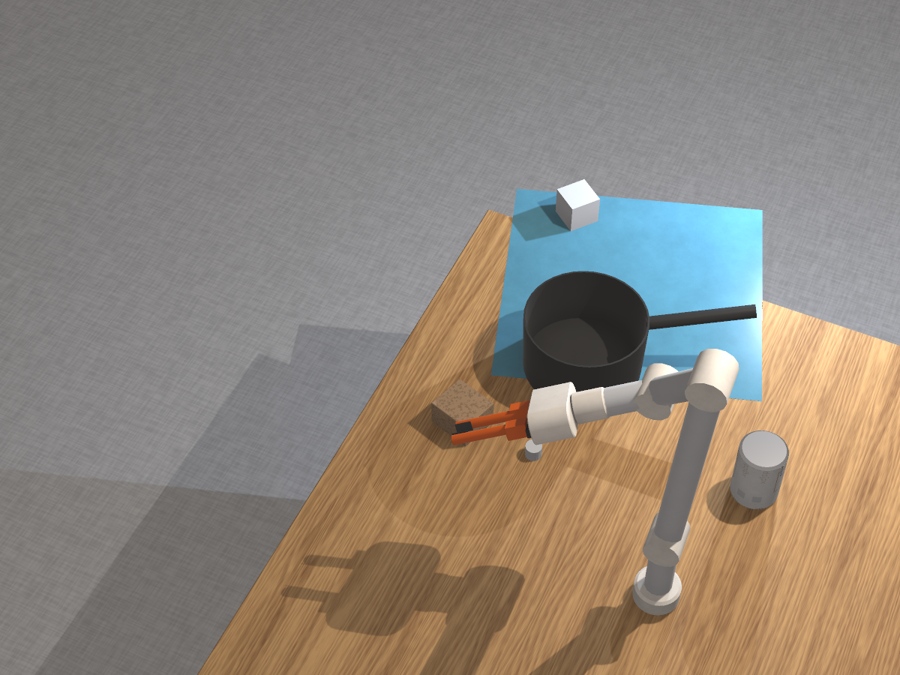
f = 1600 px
Question: Which has the larger distance to the camera, the can at (759,469) or the cube at (577,205)?
Answer: cube

Question: depth of the spot at pixel (508,203)
Give it in metres.
Answer: 3.92

Question: Which of the spot at pixel (841,80) and the cap at (532,451) is the camera farther from?
Answer: spot at pixel (841,80)

